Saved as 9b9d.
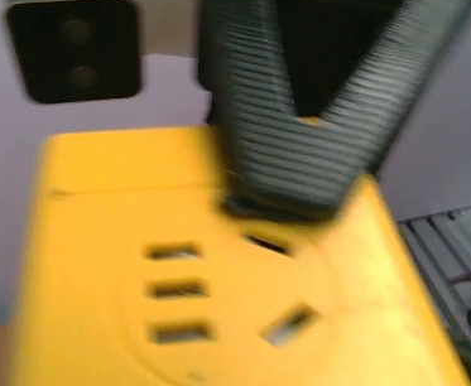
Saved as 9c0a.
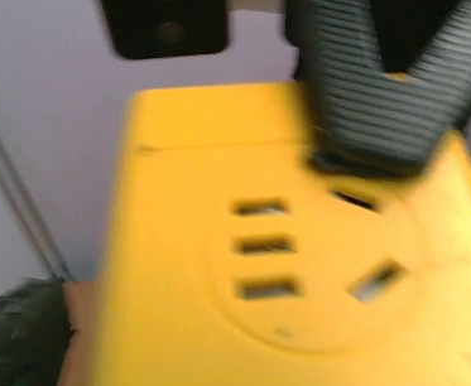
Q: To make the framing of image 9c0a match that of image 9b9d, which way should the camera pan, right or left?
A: right
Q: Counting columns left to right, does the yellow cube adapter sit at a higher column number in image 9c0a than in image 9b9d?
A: yes
